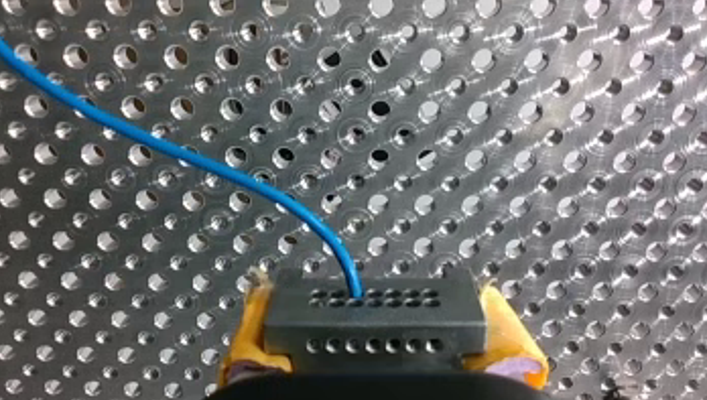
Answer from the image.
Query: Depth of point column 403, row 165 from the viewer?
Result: approx. 25.6 centimeters
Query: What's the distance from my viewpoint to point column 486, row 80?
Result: approx. 24.2 centimeters
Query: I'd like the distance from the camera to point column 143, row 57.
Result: approx. 24.6 centimeters
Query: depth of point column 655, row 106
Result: approx. 24.2 centimeters
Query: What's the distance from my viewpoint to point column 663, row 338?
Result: approx. 27.8 centimeters
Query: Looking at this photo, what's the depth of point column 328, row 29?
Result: approx. 23.8 centimeters
